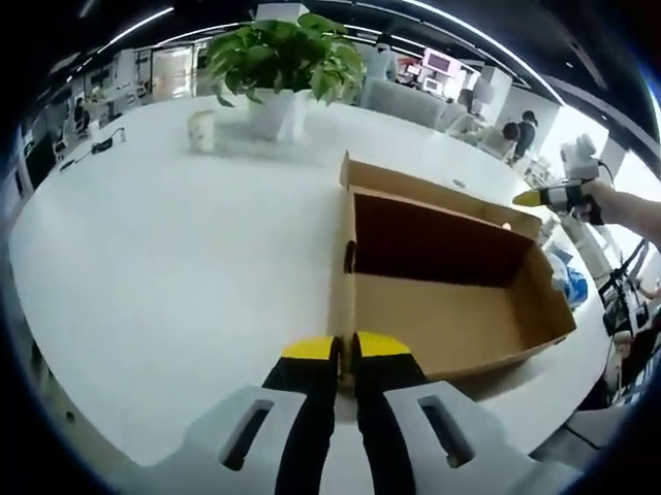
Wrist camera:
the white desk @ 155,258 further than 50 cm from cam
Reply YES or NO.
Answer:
NO
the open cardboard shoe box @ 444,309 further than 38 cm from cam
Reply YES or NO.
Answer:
NO
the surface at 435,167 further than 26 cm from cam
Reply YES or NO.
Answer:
YES
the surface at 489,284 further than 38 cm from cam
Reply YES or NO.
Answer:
NO
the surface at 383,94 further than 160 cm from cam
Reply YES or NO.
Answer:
NO
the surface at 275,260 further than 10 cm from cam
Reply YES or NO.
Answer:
YES
